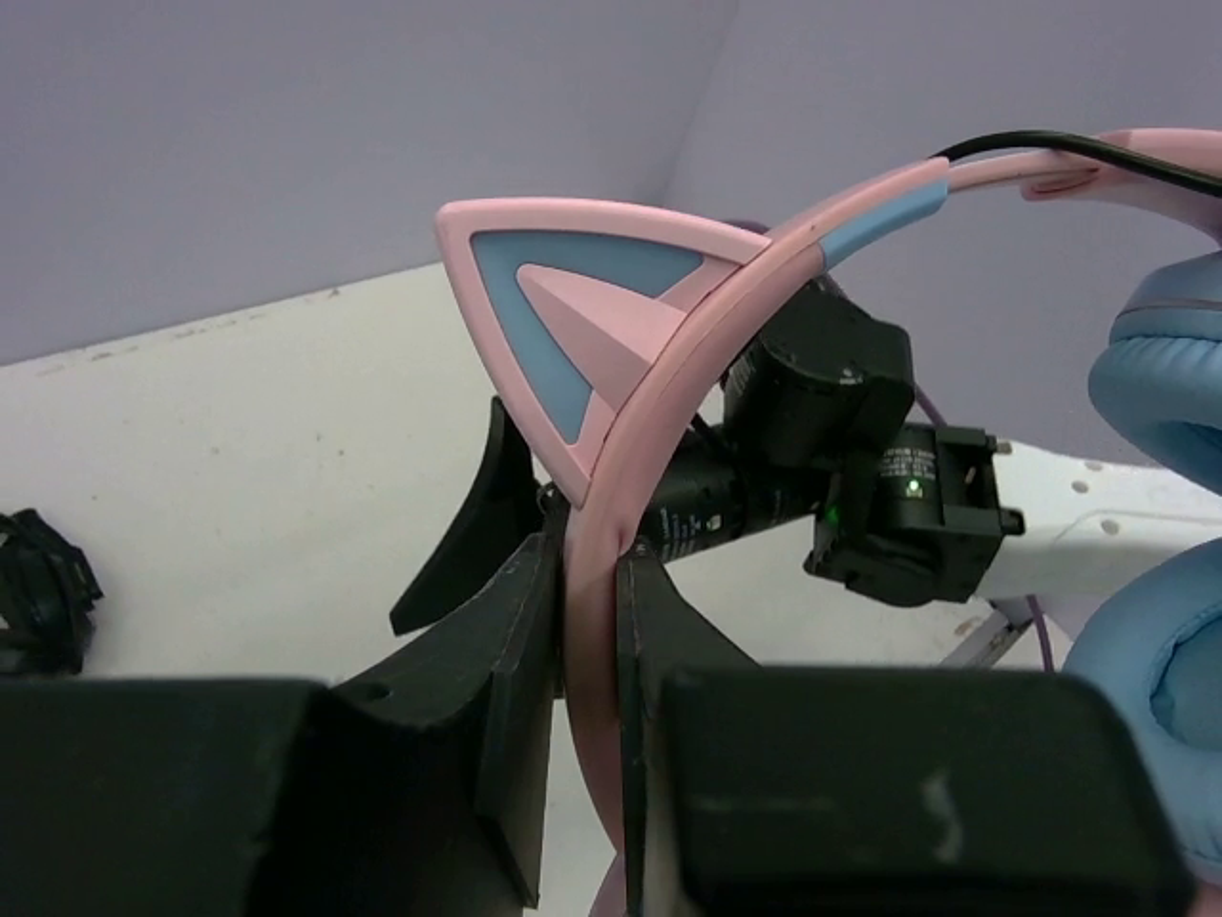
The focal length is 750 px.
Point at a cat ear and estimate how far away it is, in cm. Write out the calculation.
Pixel: (575, 291)
Edge pixels: (445, 208), (655, 360)
Span in pixels = sqrt((655 - 445)^2 + (360 - 208)^2) = 259 px
Physical span: about 4.4 cm
Depth = focal length * physical span / span in pixels = 750 * 4.4 / 259 = 12.7 cm
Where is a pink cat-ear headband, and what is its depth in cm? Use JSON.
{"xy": [608, 310], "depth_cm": 12.7}
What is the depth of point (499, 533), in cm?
34.2
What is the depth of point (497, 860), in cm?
7.5
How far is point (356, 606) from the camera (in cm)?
62.5
